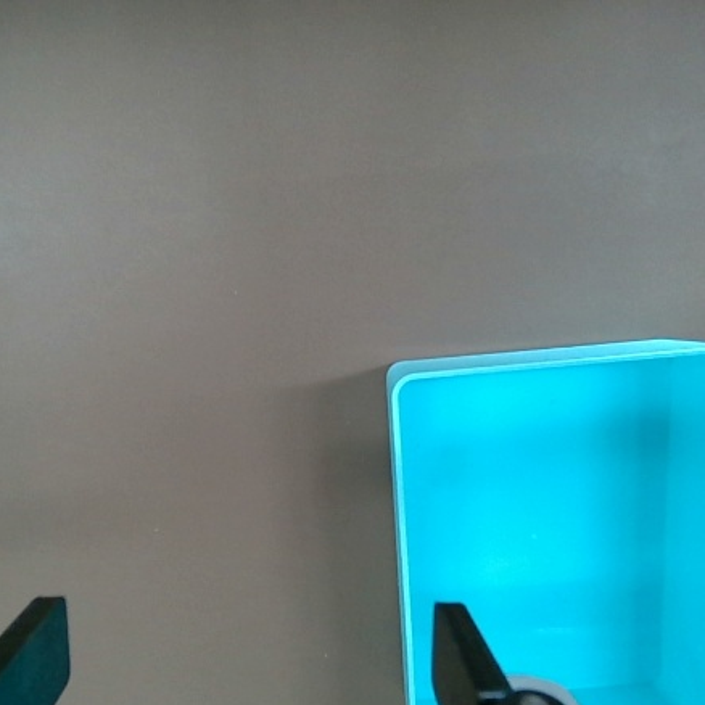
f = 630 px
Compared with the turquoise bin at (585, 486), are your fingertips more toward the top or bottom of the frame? Bottom
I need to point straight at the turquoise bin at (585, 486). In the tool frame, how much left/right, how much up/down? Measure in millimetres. Right: 248 mm, down: 59 mm
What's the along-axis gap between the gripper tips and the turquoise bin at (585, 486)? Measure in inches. 13.1 in
